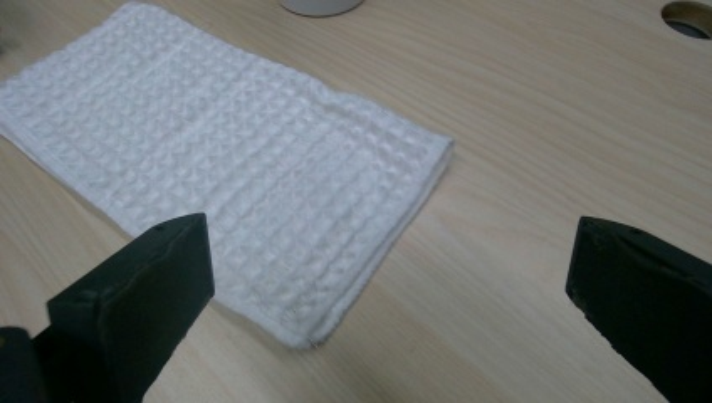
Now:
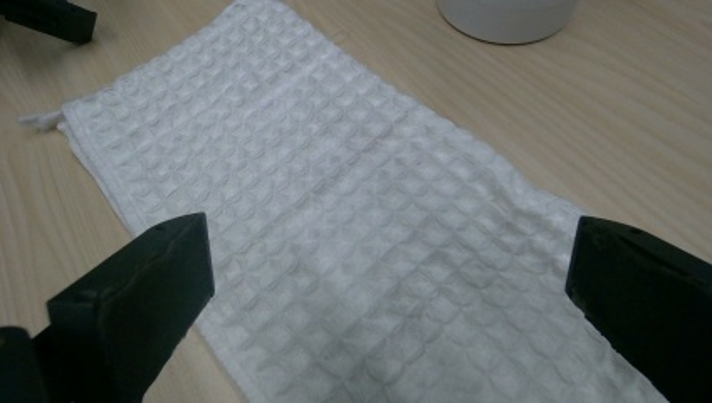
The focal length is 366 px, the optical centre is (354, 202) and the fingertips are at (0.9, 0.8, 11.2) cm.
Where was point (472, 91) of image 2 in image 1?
[299, 45]
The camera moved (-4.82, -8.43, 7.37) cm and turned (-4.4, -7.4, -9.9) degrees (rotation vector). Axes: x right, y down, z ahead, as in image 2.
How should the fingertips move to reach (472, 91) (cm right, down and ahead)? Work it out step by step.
Match in image 1: (299, 45)
Lens distortion: small
With the camera's turn undone = (299, 45) rotated by (4.4, 7.4, 9.9) degrees = (376, 8)
Shift in x = 376 - 472 = -96 px
Pixels from centre = 376 - 354 = 22 px
Depth = (focal length · move right - pixels from centre · move ahead) / shift = (366 · (-4.82) - 22 · 7.37) / (-96) = (-1764.12 - 162.14) / (-96) = -1926.26 / (-96) = 20.1 cm
Right of the camera = (x - centre x) · depth / focal length = (472 - 354) · 20.1 / 366 = 6.5 cm
Down from the camera = (y - centre y) · depth / focal length = (91 - 202) · 20.1 / 366 = -6.1 cm
Offset = (right, down, depth) - fingertips = (6.5, -6.1, 20.1) - (0.9, 0.8, 11.2) = (5.6, -6.9, 8.9) cm
Would closing now pinch that exact spot? no
